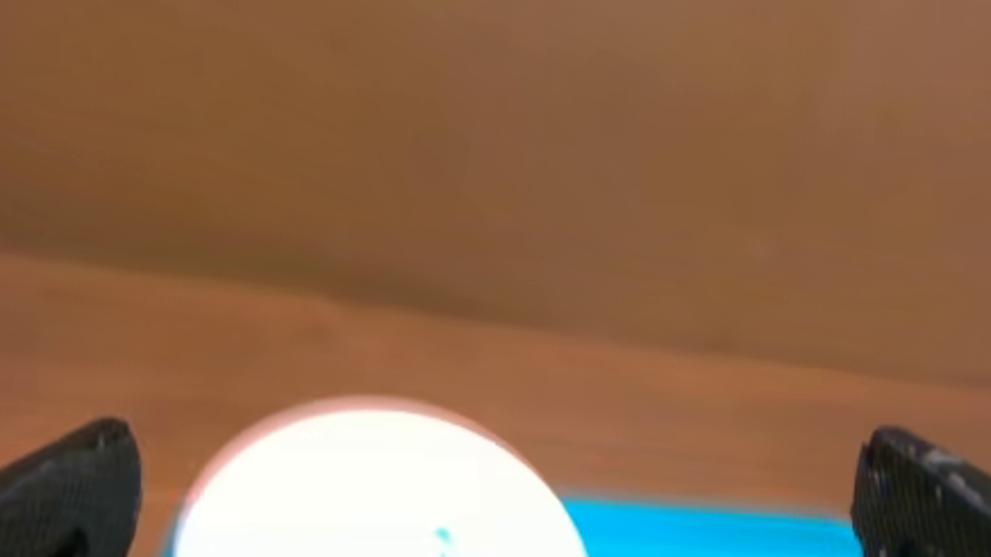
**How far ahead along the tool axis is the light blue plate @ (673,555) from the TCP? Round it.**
Around 8 in

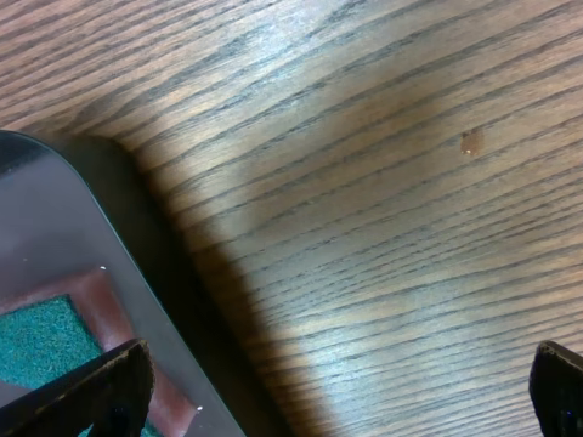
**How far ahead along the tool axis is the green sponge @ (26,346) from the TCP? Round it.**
Around 2 in

